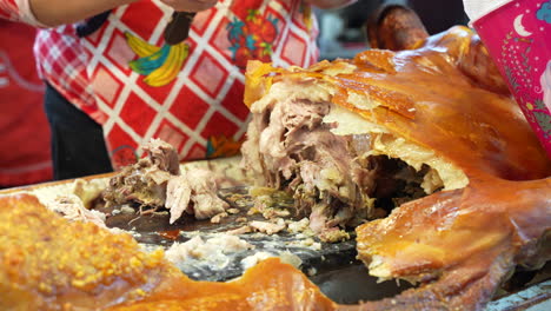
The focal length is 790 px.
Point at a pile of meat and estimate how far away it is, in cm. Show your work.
Pixel: (165, 185)
Edge pixels: (117, 174), (227, 205)
Span in pixels = sqrt((227 - 117)^2 + (205 - 174)^2) = 114 px
Physical span ≈ 18.0 cm
Depth = focal length * physical span / span in pixels = 790 * 18.0 / 114 = 124.7 cm
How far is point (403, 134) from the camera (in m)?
1.060
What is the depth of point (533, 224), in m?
0.957
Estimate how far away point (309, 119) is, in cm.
116.2
